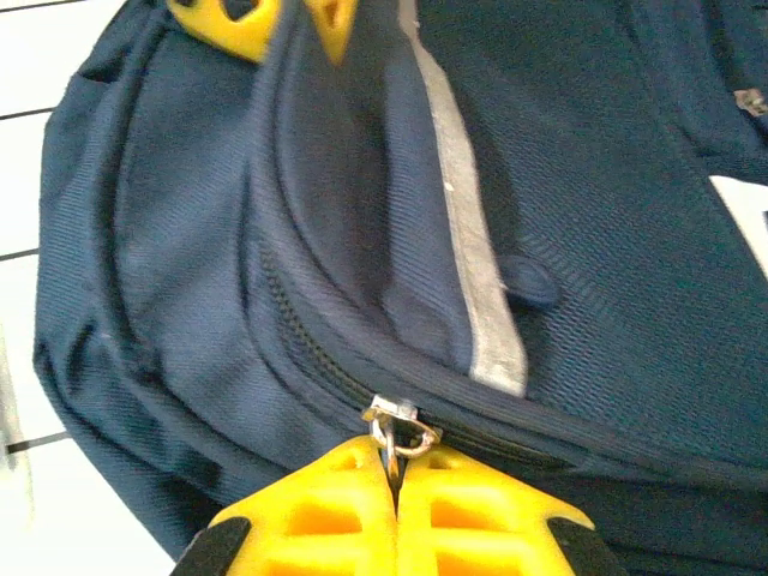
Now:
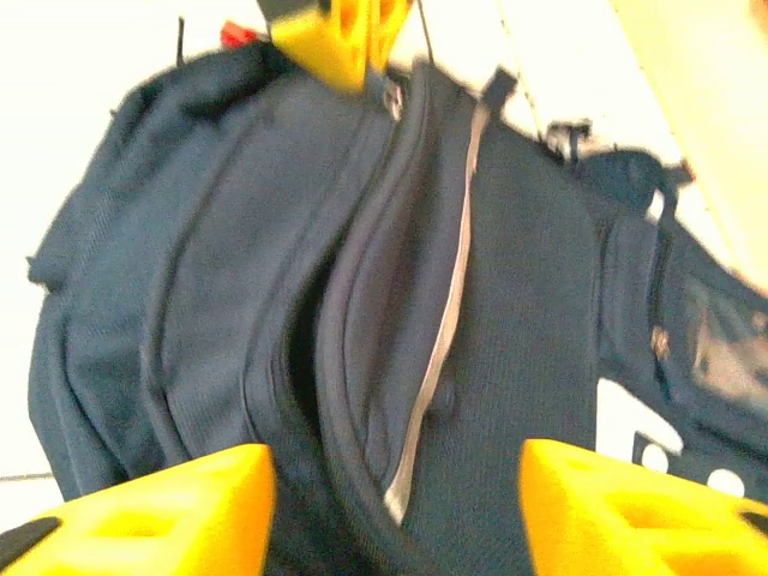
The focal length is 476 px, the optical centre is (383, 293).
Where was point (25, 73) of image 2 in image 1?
[30, 105]
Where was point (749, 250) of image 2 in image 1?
out of view
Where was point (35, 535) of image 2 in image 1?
on the gripper
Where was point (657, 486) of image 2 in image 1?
on the gripper
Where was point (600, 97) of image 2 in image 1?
out of view
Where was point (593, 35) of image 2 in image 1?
out of view
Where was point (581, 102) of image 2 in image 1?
out of view
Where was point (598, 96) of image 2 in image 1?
out of view
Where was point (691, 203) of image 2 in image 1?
out of view
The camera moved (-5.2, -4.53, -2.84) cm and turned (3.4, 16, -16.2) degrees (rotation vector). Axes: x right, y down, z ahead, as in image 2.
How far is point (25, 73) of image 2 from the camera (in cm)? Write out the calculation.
Match in image 1: (30, 105)
Lens distortion: small
With the camera's turn undone = (30, 105) rotated by (-3.4, -16, 16.2) degrees = (-126, -45)
Parallax in x = -126 - 25 = -151 px
Pixels from centre = -126 - 383 = -509 px
Depth = (focal length * move right - pixels from centre * move ahead) / parallax = (476 * (-5.2) - (-509) * (-2.84)) / (-151) = (-2475.2 - 1445.56) / (-151) = -3920.76 / (-151) = 26.0 cm
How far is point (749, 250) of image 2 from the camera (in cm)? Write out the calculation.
Match in image 1: out of view, so can't triangulate
Depth ≈ 46.9 cm
